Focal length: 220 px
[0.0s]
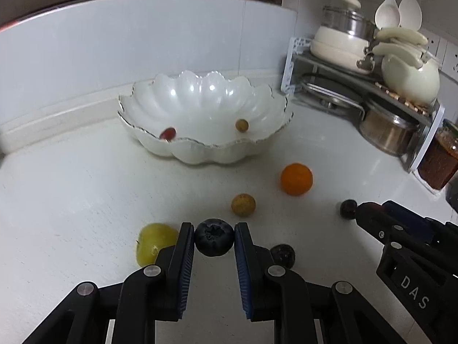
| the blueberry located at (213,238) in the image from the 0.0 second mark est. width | 2.0 cm |
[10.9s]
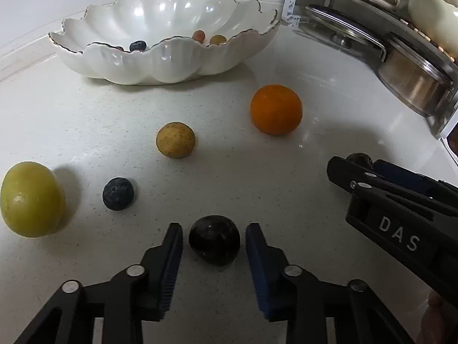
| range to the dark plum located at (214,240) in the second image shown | 10.5 cm |
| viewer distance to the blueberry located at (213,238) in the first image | 10.6 cm |
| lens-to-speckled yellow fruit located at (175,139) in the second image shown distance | 14.9 cm |
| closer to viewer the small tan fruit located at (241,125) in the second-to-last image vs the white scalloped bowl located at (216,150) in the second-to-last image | The white scalloped bowl |
